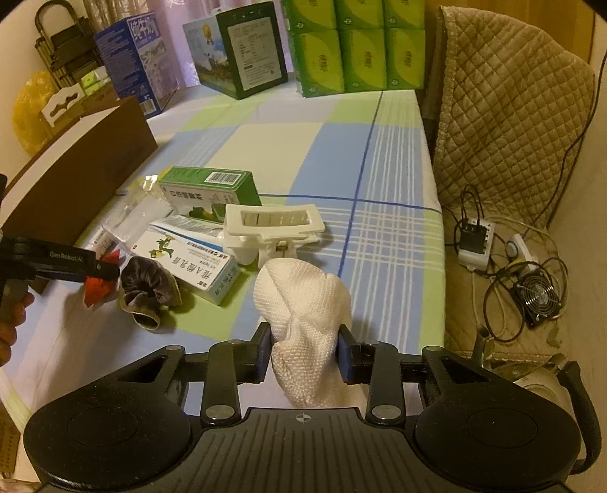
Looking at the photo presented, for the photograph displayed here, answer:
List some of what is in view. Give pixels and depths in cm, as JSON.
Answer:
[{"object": "quilted chair", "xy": [508, 114], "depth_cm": 44.0}, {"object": "small fan", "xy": [539, 296], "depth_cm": 46.3}, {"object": "dark scrunchie", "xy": [150, 290], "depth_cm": 22.8}, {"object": "white knitted cloth", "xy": [304, 303], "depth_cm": 13.0}, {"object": "white plastic clip", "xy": [271, 228], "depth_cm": 24.0}]

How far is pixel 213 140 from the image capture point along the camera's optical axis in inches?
16.79

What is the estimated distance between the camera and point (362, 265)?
0.25 meters

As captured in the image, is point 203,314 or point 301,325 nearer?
point 301,325

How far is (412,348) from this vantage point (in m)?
0.20

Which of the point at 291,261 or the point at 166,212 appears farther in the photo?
the point at 166,212

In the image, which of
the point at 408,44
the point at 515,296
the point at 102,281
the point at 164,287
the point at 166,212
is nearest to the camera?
the point at 164,287

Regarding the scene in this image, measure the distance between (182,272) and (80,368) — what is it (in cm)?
16.8

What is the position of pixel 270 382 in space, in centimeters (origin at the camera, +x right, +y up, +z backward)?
(-2.3, -9.0, -20.1)

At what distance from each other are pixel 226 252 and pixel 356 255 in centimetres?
11.8

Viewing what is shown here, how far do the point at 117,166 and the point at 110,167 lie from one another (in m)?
0.01

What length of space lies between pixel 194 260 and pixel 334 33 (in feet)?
1.44

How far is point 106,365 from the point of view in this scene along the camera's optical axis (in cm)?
22.1

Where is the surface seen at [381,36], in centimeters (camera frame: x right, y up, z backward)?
(14.0, 39.9, -36.9)

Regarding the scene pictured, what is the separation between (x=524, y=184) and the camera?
0.54m

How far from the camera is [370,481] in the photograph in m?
0.04

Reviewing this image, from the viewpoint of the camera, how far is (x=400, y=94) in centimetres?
44.4

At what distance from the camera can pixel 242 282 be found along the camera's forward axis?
0.26 metres
